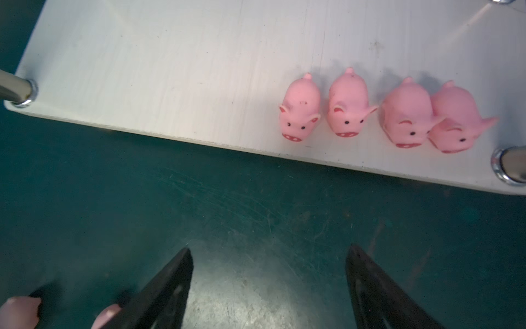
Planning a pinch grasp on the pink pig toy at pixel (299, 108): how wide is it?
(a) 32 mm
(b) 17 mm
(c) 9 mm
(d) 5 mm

(a) 32 mm

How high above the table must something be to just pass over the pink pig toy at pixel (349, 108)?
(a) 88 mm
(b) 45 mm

(a) 88 mm

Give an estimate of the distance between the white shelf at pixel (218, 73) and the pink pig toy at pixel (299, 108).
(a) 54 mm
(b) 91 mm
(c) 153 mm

(b) 91 mm

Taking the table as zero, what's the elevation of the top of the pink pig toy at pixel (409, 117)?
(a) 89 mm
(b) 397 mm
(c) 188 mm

(a) 89 mm

